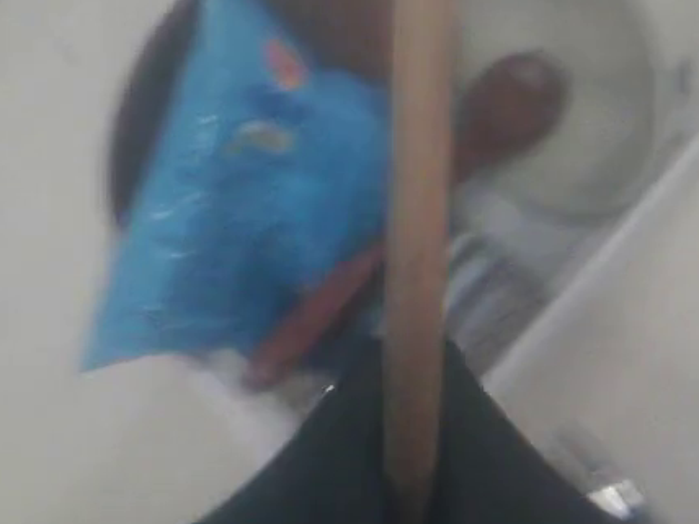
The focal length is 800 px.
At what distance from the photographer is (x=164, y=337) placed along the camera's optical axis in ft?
0.870

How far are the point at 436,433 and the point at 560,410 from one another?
9.89 inches

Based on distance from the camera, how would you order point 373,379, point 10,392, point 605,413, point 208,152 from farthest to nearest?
point 10,392, point 605,413, point 208,152, point 373,379

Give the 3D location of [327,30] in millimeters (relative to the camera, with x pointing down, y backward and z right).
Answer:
(-83, -285, -8)

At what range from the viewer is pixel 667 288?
1.064 feet

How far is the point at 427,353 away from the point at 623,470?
0.802 feet

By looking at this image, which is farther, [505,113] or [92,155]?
[92,155]

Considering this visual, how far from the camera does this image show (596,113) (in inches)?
12.90

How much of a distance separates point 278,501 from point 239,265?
0.200 meters

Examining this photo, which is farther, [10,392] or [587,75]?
[10,392]

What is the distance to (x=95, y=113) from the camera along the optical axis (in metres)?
0.450

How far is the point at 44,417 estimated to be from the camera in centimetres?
40.1

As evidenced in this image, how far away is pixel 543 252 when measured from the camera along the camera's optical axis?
0.343 metres

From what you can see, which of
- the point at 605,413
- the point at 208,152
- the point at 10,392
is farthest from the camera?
the point at 10,392

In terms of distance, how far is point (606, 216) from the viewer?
324 millimetres

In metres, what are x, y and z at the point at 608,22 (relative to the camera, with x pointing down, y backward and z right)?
(-0.096, -0.309, 0.103)

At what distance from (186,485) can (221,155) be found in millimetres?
173

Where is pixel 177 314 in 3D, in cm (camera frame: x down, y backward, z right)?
(1.6, -26.5, -5.5)

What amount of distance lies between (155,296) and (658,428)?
7.70 inches

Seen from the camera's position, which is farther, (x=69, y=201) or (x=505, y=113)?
(x=69, y=201)

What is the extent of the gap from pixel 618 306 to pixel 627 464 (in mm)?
62

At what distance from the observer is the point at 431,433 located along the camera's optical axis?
90mm

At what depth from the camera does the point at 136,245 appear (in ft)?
0.854
